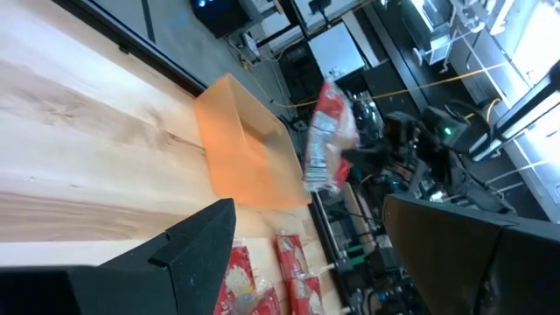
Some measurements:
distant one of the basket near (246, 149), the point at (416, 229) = the basket near (246, 149)
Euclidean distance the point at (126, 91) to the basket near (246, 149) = 15.6 cm
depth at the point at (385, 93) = 390.0 cm
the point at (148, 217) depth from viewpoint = 26.9 cm
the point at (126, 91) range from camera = 31.2 cm
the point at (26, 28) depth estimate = 22.4 cm
